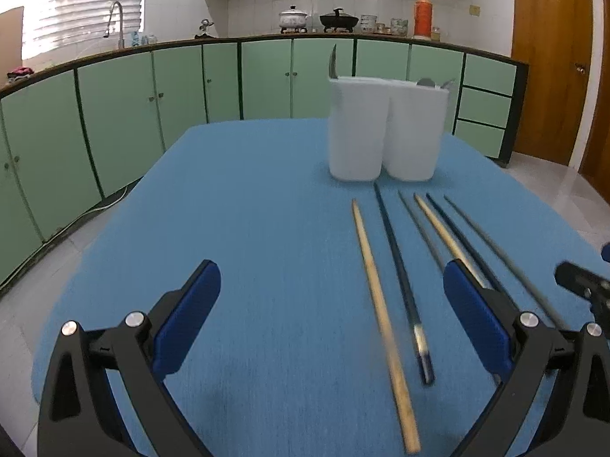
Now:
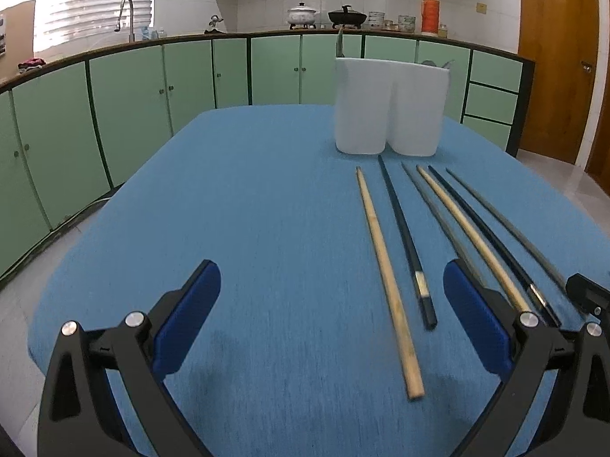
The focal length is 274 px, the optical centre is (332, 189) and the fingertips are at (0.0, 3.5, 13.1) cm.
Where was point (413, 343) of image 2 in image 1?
[411, 403]
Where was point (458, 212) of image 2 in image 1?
[457, 248]
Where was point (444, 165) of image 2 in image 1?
[441, 190]
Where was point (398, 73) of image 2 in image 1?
[394, 96]
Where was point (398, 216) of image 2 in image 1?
[396, 257]
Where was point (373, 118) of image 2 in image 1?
[368, 143]
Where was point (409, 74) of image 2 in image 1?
[406, 97]
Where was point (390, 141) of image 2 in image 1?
[385, 164]
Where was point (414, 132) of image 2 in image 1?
[410, 156]
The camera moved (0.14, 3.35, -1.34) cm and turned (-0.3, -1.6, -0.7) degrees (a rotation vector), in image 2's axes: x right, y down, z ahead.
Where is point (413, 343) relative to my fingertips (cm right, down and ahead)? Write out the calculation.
Match in image 1: (411, 403)
Lens distortion: too large to triangulate
Depth by eye ≈ 12.9 cm
Right of the camera ≈ 4.4 cm
Down from the camera ≈ 8.5 cm
Offset = (right, down, depth) − fingertips = (4.4, 8.5, 12.9) − (0.0, 3.5, 13.1) = (4.4, 5.0, -0.2) cm
Between the fingers? no
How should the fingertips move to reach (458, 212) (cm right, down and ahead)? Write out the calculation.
Match in image 1: (457, 248)
Lens distortion: too large to triangulate
Depth by eye ≈ 23.1 cm
Right of the camera ≈ 11.5 cm
Down from the camera ≈ 2.1 cm
Offset = (right, down, depth) − fingertips = (11.5, 2.1, 23.1) − (0.0, 3.5, 13.1) = (11.5, -1.4, 10.0) cm
Between the fingers? no
